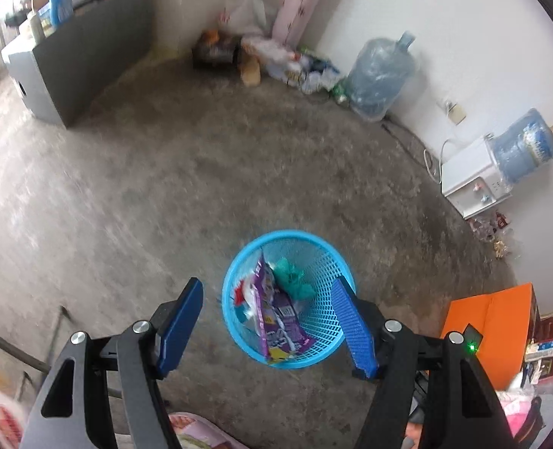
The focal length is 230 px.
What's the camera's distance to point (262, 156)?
28.7 inches.

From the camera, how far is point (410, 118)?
41.4 inches.

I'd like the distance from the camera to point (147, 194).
22.9 inches.

